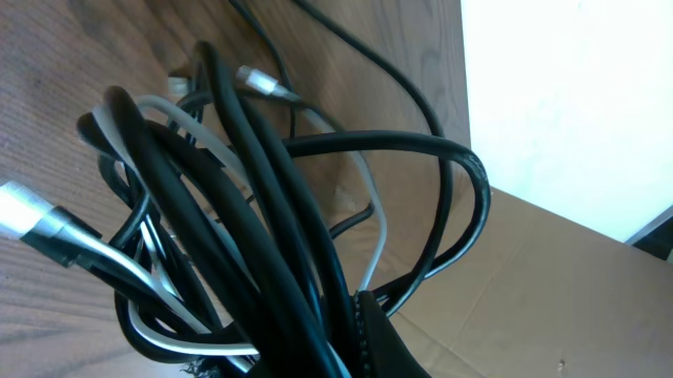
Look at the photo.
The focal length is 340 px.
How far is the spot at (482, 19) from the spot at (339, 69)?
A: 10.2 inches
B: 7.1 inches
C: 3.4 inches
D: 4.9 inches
A
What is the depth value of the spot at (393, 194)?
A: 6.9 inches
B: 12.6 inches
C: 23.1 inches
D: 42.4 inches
C
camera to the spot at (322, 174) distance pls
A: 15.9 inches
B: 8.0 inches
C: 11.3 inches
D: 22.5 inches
A
